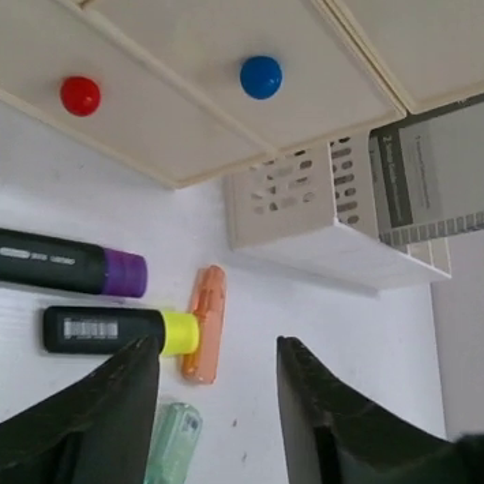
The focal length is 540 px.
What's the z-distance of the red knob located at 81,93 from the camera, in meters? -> 0.249
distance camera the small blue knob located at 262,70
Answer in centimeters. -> 23.4
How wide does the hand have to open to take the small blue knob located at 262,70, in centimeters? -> 1.8
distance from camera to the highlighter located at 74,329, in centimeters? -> 26.6
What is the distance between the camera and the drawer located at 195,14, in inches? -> 8.2
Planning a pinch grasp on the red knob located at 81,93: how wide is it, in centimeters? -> 1.9
